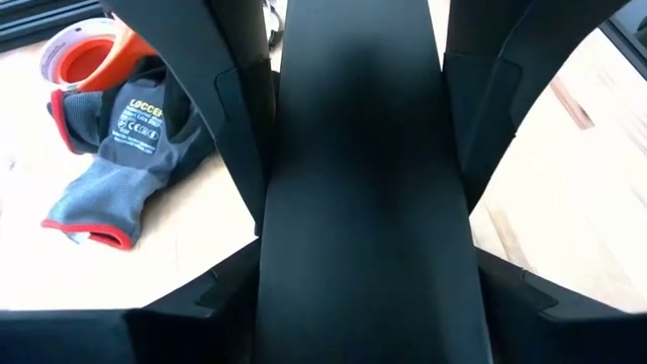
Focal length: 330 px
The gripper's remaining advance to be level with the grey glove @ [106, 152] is 18.3 cm.
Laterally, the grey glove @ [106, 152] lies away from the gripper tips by 20.6 cm left.
